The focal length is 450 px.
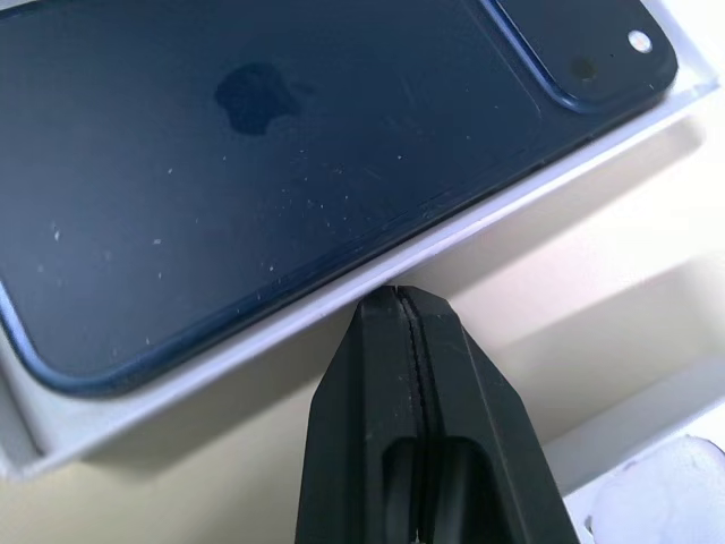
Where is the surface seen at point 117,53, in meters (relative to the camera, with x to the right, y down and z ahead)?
(-0.047, -0.043, 0.087)

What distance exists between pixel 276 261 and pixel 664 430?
90 mm

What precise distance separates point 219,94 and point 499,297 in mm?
78

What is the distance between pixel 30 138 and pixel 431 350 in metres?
0.083

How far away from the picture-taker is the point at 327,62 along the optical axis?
9.1 cm

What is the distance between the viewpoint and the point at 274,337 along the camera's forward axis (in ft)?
0.265

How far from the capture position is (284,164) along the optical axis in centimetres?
8.5

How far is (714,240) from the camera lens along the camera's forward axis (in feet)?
0.397

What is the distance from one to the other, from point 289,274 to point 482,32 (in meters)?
0.068

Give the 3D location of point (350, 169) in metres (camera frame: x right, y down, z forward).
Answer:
(-0.001, -0.020, 0.086)

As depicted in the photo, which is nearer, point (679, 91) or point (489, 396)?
point (489, 396)

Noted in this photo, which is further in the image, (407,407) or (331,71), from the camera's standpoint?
(331,71)

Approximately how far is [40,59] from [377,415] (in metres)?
0.093

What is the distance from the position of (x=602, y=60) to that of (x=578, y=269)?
0.162 feet

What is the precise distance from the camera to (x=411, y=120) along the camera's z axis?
0.294 feet

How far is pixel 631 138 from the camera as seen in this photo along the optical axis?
10.0cm

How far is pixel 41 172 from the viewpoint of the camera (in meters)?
0.081

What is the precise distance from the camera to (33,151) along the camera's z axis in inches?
3.24

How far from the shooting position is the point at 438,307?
3.12 inches

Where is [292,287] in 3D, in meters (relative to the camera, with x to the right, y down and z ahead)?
(-0.011, 0.003, 0.079)
